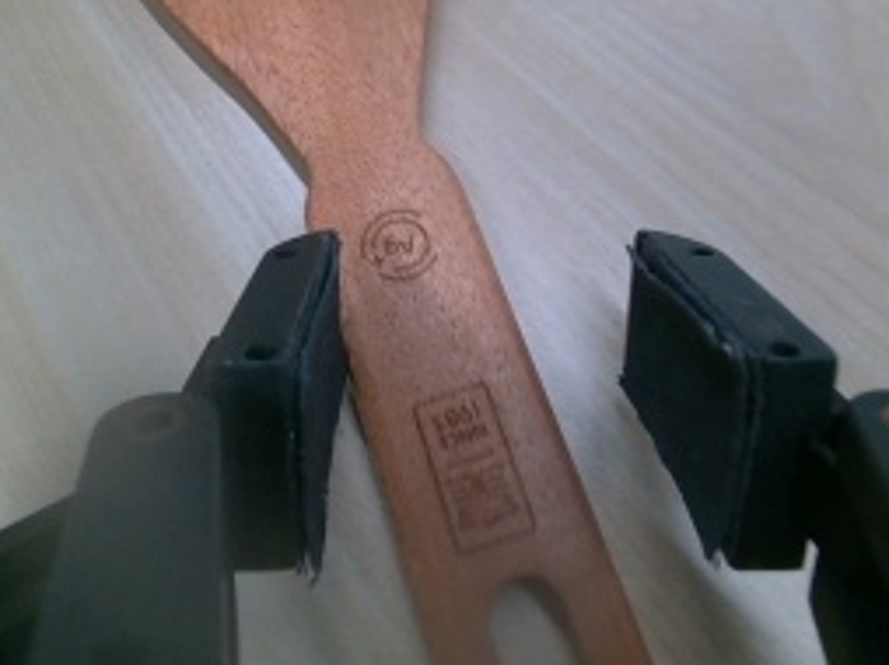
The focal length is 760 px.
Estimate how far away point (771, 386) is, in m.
0.066
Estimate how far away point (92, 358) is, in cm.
11.8
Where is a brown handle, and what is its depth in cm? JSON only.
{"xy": [488, 509], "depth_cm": 8.4}
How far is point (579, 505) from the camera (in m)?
0.084
